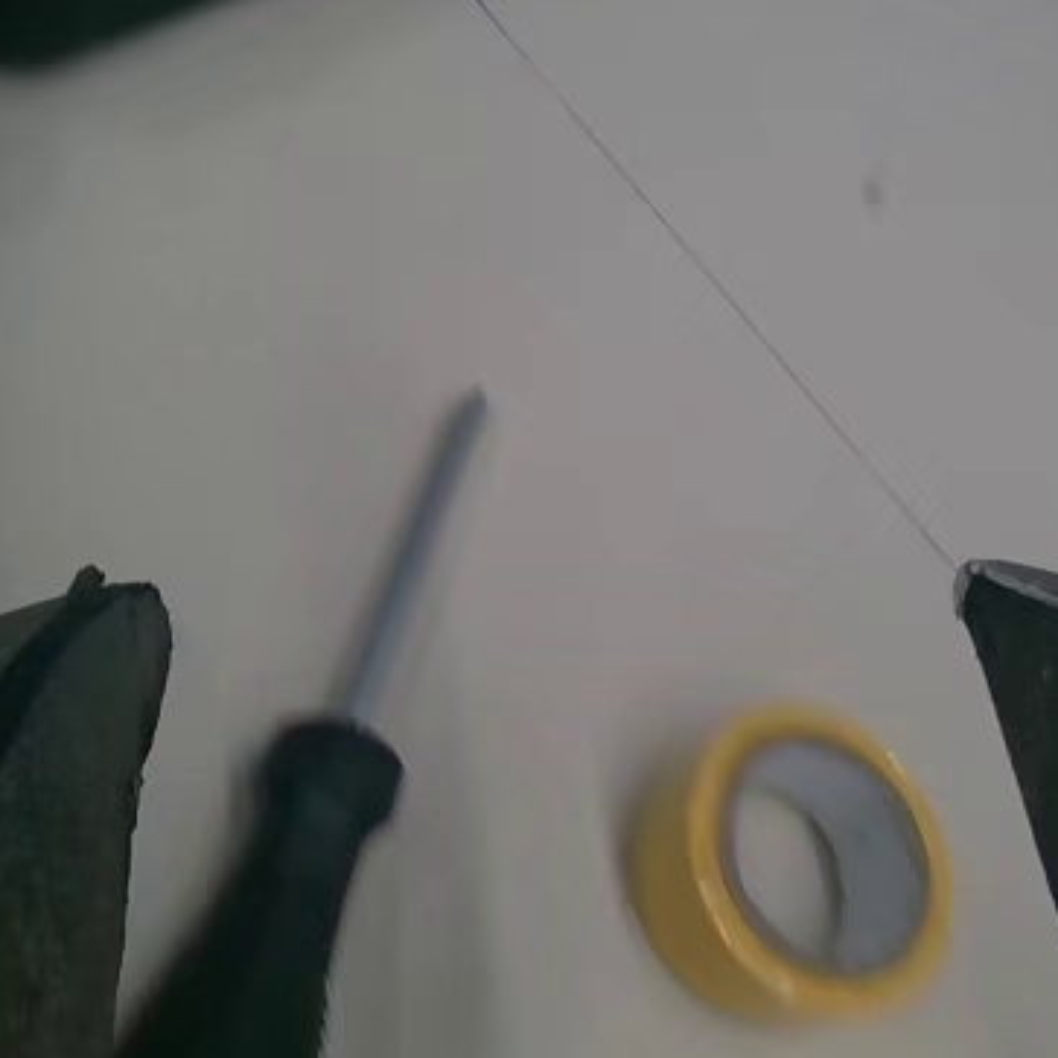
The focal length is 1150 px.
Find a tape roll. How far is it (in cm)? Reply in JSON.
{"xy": [808, 759], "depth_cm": 18.4}
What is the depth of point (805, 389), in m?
0.267
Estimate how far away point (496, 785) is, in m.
0.185
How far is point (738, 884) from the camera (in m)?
0.174
